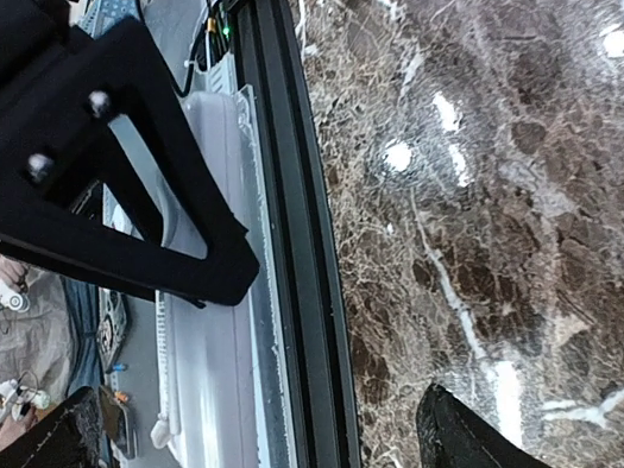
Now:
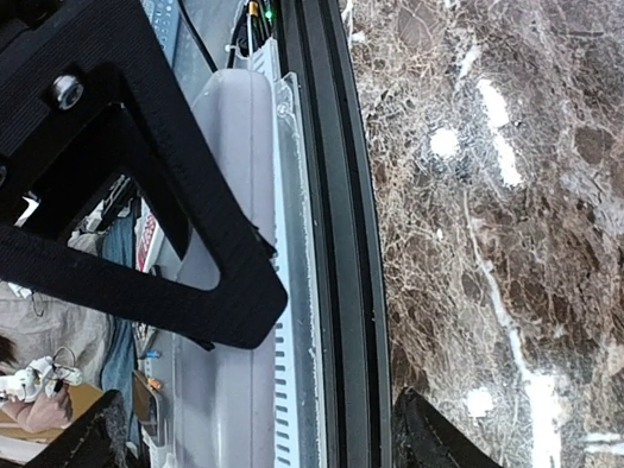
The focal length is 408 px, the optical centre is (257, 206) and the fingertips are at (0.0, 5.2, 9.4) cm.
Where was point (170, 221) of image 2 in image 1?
[145, 215]
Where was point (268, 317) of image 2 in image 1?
[246, 280]
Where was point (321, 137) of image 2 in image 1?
[276, 144]
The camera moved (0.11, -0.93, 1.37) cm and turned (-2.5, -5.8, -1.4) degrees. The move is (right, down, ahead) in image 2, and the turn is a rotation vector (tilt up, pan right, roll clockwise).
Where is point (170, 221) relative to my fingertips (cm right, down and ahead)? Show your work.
In image 1: (145, 215)
Lens distortion: small
Without the rotation = (145, 215) rotated by (2.5, 5.8, 1.4) degrees = (188, 195)
Parallax in y = 195 - 221 = -26 px
Pixels from centre = 195 - 206 = -11 px
Depth = (focal length * move down - pixels from centre * move ahead) / parallax = (408 * (-0.93) - (-11) * 1.37) / (-26) = (-379.44 - (-15.07)) / (-26) = -364.37 / (-26) = 14.0 cm
Right of the camera = (x - centre x) * depth / focal length = (170 - 257) * 14.0 / 408 = -3.0 cm
Down from the camera = (y - centre y) * depth / focal length = (221 - 206) * 14.0 / 408 = 0.5 cm
Offset = (right, down, depth) - fingertips = (-3.0, 0.5, 14.0) - (0.0, 5.2, 9.4) = (-3.0, -4.7, 4.6) cm
Between the fingers? no
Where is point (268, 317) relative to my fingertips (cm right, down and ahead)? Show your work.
In image 1: (246, 280)
Lens distortion: small
Without the rotation = (246, 280) rotated by (2.5, 5.8, 1.4) degrees = (286, 262)
Parallax in y = 262 - 317 = -55 px
Pixels from centre = 262 - 206 = 56 px
Depth = (focal length * move down - pixels from centre * move ahead) / parallax = (408 * (-0.93) - 56 * 1.37) / (-55) = (-379.44 - 76.72) / (-55) = -456.16 / (-55) = 8.3 cm
Right of the camera = (x - centre x) * depth / focal length = (268 - 257) * 8.3 / 408 = 0.2 cm
Down from the camera = (y - centre y) * depth / focal length = (317 - 206) * 8.3 / 408 = 2.3 cm
Offset = (right, down, depth) - fingertips = (0.2, 2.3, 8.3) - (0.0, 5.2, 9.4) = (0.2, -2.9, -1.1) cm
Between the fingers? no
